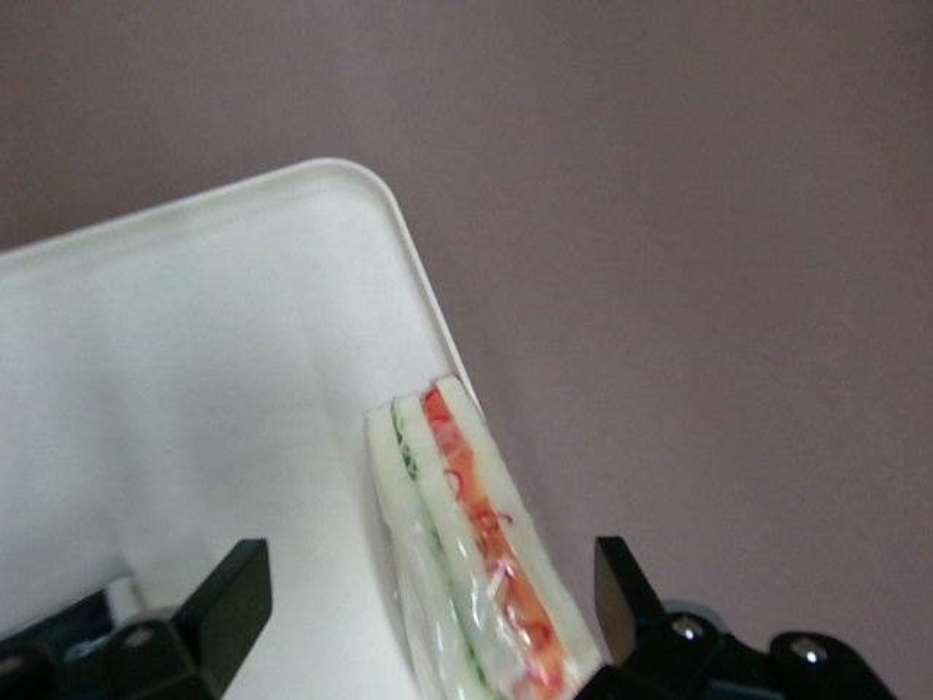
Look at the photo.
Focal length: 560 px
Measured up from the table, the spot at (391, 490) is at 3.5 cm.
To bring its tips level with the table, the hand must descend 12.1 cm.
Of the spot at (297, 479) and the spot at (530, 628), the spot at (297, 479) is lower.
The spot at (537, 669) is 7.9 cm above the table.
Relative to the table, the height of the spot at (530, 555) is 6.6 cm.
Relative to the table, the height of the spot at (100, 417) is 0.0 cm.
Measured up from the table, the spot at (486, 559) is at 6.5 cm.
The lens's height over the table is 28.2 cm.
